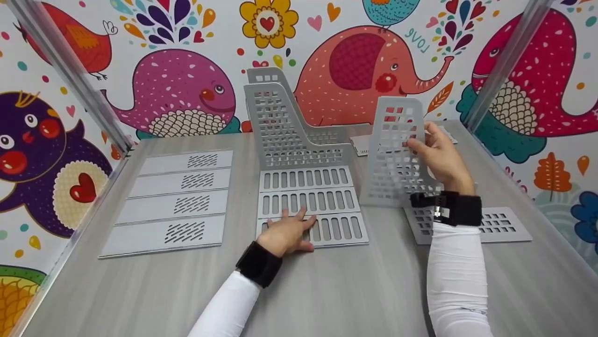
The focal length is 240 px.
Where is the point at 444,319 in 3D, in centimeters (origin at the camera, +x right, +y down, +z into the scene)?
(23.3, 24.9, 39.1)

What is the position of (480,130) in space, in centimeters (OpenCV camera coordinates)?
(63.4, -11.6, 85.0)

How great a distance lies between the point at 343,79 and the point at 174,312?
2.307 ft

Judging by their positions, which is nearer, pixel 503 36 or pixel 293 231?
pixel 293 231

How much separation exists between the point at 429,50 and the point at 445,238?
0.532m

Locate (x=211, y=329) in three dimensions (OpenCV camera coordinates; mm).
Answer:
(-136, 252, 375)

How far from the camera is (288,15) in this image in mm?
604

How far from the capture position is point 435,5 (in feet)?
2.002

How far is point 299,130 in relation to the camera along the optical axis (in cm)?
61.3

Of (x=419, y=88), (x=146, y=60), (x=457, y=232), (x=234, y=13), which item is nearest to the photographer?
(x=457, y=232)

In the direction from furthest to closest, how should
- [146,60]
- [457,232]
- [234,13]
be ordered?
[146,60], [234,13], [457,232]

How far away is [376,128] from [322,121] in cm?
35.0

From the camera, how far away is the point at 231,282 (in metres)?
0.408

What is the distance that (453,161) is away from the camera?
440 mm

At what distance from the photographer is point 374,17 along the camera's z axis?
0.619 meters

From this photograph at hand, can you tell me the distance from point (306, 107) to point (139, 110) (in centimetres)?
52.3

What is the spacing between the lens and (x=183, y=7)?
58.0 centimetres

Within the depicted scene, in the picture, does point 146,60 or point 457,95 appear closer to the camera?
point 146,60

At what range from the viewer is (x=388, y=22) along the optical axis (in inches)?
24.70

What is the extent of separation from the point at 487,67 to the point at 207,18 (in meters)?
0.808

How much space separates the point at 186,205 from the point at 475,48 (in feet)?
2.967

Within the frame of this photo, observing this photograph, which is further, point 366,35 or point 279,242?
point 366,35

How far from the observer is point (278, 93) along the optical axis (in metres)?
0.533
